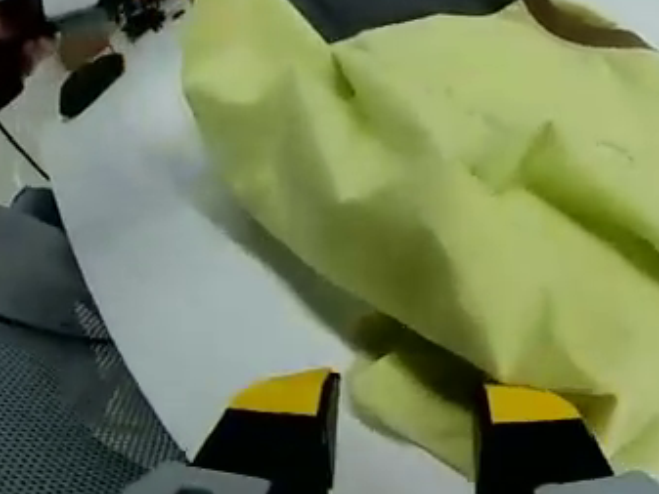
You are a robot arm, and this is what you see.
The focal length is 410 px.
Depth of the spot at (483,342) from the viewer? Roughly is fine.

11 centimetres

camera to the spot at (229,278) distance pls
Roughly is fine.

20 centimetres

I need to know which is nearer the camera, the spot at (315,381) or the spot at (304,49).

the spot at (315,381)

dist the spot at (180,481) to the spot at (264,100)? Roughly is fine.

15 centimetres

How much extra depth does the spot at (409,14) have over the spot at (264,100)? Roughly is fine.

12 centimetres

If I'm looking through this camera, how far away is the spot at (180,481)? Roughly is fine.

6 centimetres

The spot at (229,278) from the spot at (304,49), distance? Roughly is fine.

11 centimetres

